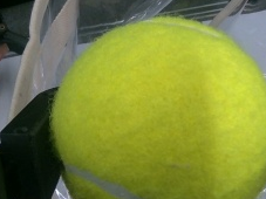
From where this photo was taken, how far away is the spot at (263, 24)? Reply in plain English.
The z-distance from the camera to the spot at (263, 24) is 383 mm.
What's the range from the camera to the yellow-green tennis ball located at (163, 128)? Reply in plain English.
The yellow-green tennis ball located at (163, 128) has a depth from the camera of 61 mm.
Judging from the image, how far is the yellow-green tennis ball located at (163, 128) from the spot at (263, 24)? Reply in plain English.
Going straight from the yellow-green tennis ball located at (163, 128) to the spot at (263, 24) covers 392 mm.
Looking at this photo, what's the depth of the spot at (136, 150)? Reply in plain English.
The distance between the camera and the spot at (136, 150) comes out to 62 mm.
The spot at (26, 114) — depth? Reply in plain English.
Along the camera's viewing axis, the spot at (26, 114) is 83 mm out.
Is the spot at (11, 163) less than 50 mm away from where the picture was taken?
no
